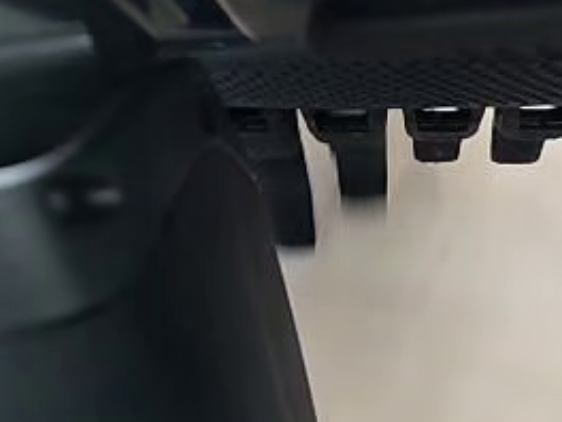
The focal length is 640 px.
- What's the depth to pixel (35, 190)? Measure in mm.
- 50 mm.
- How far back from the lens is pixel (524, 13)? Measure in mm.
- 60 mm.
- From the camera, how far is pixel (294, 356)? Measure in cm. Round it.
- 8 cm.
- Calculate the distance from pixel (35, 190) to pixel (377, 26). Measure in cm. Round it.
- 3 cm.
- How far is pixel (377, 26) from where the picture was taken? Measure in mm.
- 64 mm.
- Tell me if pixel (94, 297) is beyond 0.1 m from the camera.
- Nope.
